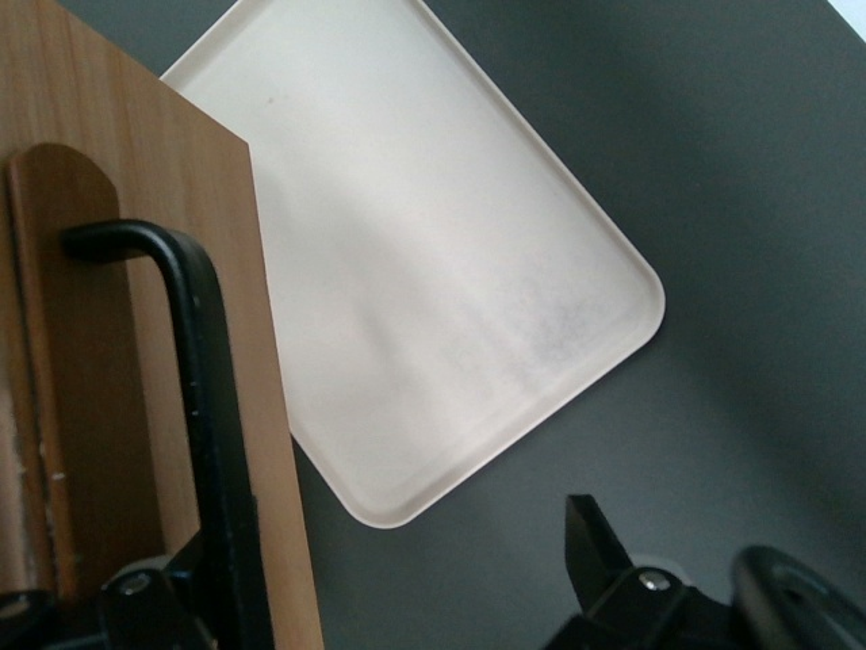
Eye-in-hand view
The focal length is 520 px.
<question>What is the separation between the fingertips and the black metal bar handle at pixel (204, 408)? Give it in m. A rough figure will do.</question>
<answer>0.07 metres</answer>
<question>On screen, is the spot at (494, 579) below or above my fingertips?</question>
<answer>below</answer>
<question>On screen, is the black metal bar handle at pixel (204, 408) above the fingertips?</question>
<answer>yes</answer>
